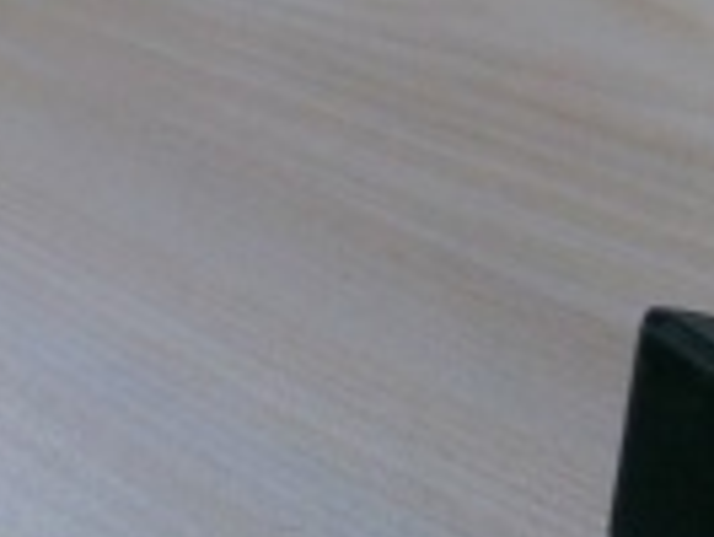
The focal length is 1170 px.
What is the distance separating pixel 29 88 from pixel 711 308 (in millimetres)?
114

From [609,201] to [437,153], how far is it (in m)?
0.027

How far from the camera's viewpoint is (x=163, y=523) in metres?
0.162

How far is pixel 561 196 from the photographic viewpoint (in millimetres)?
196

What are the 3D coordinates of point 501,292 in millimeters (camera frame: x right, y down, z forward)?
(20, 4, 186)

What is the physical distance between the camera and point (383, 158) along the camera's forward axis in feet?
0.648

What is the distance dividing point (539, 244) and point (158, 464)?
0.068 metres

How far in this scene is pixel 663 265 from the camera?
19.1cm

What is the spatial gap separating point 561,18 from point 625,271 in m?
0.050

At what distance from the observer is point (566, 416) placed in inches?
6.95

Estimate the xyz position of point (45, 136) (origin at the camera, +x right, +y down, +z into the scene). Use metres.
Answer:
(-0.053, -0.023, 0.195)

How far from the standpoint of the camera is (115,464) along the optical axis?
166mm

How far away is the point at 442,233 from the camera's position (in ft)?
0.626

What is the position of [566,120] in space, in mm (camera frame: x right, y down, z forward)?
(32, -24, 204)

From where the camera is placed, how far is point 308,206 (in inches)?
7.54

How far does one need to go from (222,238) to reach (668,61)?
3.16 inches

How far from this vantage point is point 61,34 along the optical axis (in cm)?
20.7
